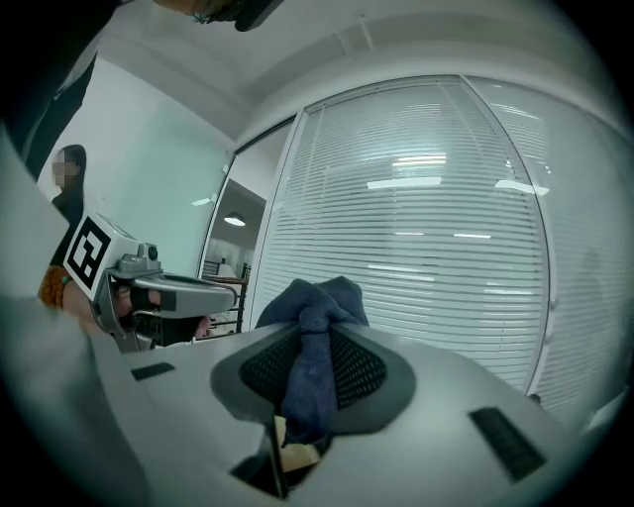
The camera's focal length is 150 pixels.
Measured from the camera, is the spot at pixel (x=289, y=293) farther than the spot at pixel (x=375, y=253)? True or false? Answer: false
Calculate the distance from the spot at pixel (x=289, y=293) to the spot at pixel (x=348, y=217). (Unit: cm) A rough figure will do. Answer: 48
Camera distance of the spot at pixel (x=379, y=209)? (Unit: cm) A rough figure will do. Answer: 49
